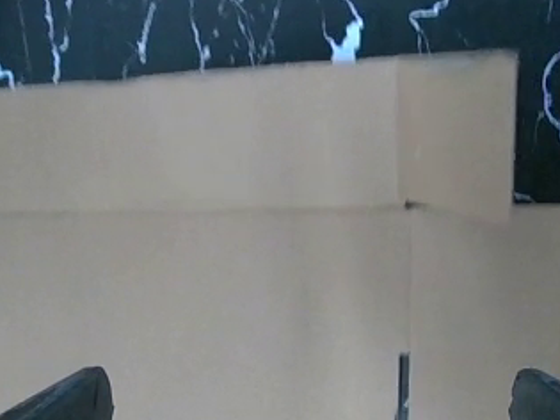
How far from the camera would you say the surface at 4,235 is? No need to be exact. -> about 14 inches
What is the depth separation between the surface at 61,395 and the surface at 505,283, the farther of the two? No need to be exact. -> about 6 inches
Please tell me the depth of the surface at 104,18 as seen from the camera. No need to be exact. -> about 14 inches
What's the distance to the surface at 207,287 from the camera position? No need to be exact. -> about 13 inches
Which is nearest the camera out of the surface at 543,173 and the surface at 73,328? -> the surface at 543,173
Next, the distance between the surface at 543,173 and the surface at 73,328. No need to be exact. -> about 9 inches
